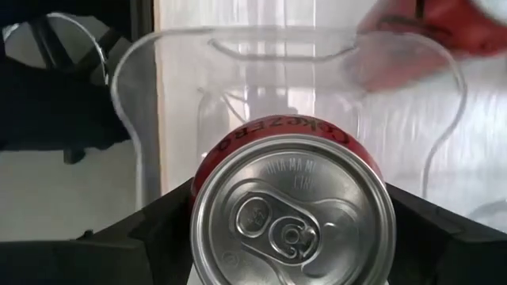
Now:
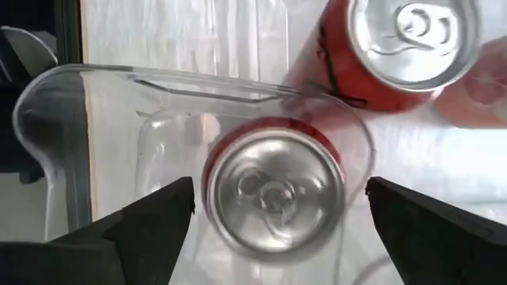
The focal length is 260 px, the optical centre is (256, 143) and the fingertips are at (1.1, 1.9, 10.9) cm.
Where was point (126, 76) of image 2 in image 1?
[202, 40]
